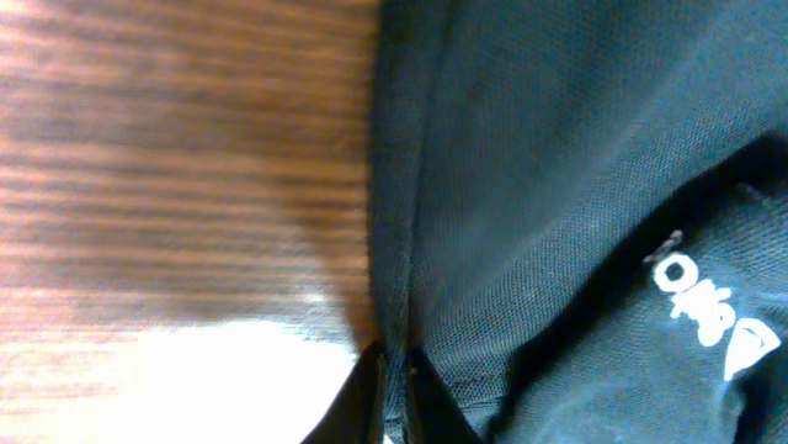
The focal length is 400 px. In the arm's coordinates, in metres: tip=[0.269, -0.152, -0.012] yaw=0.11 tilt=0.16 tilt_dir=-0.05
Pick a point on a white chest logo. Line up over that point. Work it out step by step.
White chest logo: pixel (696, 297)
Going straight down, the gripper lands at: (391, 365)
Error right in the picture ≈ 0.068 m
Error up in the picture ≈ 0.020 m
Picture right, in the arm's axes = (cos(yaw), sin(yaw)) = (cos(0.11), sin(0.11)) = (0.994, 0.110)
Picture up, in the arm's axes = (-sin(yaw), cos(yaw)) = (-0.110, 0.994)
Move = error right × picture right + error up × picture up = 0.068 × (0.994, 0.110) + 0.020 × (-0.110, 0.994) = (0.065, 0.027) m
Target = tip + move = (0.269, -0.152) + (0.065, 0.027) = (0.334, -0.125) m
Distance to move = √(0.065² + 0.027²) = 0.070 m
Lined up before the move (within 0.02 m)? 0.070 ≥ 0.02, so no
